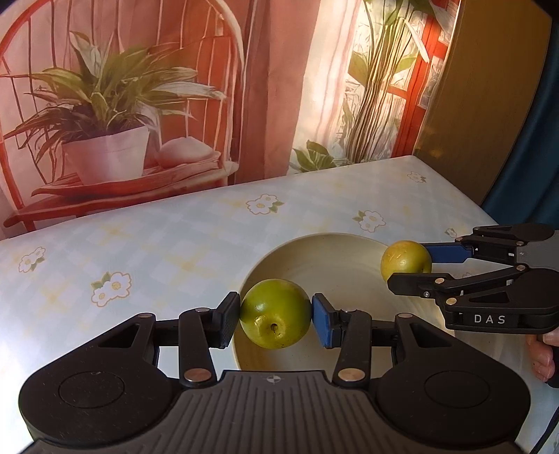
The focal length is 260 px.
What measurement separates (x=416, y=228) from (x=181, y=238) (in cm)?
30.7

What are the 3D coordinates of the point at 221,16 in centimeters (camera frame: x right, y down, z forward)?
(-6.9, -29.3, 25.1)

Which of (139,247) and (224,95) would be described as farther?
(224,95)

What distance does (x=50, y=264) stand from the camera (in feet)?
0.72

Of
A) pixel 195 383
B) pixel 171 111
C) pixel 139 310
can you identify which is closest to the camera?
pixel 195 383

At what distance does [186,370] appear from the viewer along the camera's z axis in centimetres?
6.2

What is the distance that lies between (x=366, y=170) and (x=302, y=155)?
14.5 cm

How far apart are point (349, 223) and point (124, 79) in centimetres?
35.5

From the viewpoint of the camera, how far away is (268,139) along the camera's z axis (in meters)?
0.46

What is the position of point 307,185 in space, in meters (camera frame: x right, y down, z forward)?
(0.049, -0.073, 0.369)

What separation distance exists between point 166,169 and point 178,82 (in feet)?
0.47

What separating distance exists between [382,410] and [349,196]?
341mm

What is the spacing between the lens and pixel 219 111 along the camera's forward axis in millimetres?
364

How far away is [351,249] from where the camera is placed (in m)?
0.26

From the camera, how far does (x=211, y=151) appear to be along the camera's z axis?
0.41m

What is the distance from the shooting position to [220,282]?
9.51 inches

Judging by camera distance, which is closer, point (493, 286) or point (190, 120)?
point (493, 286)

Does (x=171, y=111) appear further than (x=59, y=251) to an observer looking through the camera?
Yes

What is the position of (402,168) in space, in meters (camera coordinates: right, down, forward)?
(0.249, -0.132, 0.454)

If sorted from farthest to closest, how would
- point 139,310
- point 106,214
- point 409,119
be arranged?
1. point 409,119
2. point 106,214
3. point 139,310

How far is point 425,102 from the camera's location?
0.52m

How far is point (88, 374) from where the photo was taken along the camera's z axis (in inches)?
1.99

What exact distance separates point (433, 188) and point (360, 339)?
0.45 metres
